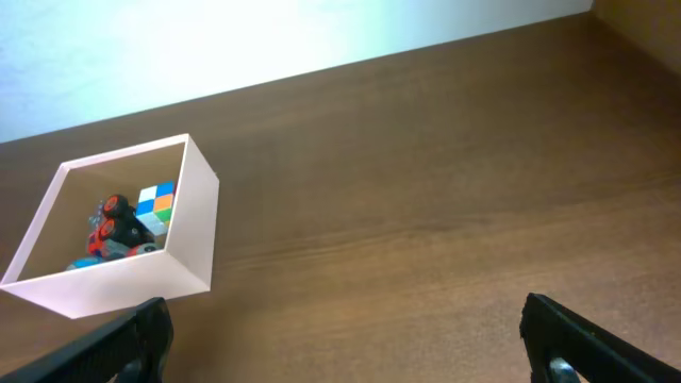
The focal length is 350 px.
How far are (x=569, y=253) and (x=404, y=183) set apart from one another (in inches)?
8.32

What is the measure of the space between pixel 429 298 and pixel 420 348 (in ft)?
0.178

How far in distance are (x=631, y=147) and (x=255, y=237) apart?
524 mm

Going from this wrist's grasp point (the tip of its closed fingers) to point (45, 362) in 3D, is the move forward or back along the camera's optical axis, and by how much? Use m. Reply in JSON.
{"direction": "back", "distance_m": 0.031}

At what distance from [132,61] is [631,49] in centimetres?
89.6

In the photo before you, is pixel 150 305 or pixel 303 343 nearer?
pixel 150 305

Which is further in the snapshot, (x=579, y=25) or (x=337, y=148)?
(x=579, y=25)

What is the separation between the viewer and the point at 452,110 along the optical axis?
22.33 inches

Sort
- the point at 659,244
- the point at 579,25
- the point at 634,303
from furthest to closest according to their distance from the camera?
the point at 579,25 > the point at 659,244 > the point at 634,303

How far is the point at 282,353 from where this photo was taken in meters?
0.370

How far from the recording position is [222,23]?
0.615 m

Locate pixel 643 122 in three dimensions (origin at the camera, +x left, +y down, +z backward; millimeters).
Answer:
(-435, -96, -486)

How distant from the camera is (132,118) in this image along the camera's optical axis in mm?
707

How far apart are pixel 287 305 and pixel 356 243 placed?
0.113 m

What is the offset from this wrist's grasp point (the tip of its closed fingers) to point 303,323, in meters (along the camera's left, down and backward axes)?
(0.037, 0.115, -0.291)

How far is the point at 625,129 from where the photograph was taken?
483 mm

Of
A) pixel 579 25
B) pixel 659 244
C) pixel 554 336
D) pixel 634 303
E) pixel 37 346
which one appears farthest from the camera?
pixel 579 25

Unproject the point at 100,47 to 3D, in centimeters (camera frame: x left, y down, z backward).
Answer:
(42.9, -25.9, -61.8)

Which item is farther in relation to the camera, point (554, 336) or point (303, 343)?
point (303, 343)

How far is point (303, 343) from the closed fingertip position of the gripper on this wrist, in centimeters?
30.9

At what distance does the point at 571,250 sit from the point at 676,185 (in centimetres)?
16.7

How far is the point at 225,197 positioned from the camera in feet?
1.727

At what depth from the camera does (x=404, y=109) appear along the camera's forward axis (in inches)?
23.09

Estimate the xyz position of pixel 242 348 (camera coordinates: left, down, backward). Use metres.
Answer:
(0.105, 0.175, -0.380)

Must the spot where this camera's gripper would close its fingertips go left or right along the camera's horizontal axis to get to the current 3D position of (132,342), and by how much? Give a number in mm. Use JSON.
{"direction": "left", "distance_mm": 48}

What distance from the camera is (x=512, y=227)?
41.7 centimetres

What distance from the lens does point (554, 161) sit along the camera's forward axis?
0.468 meters
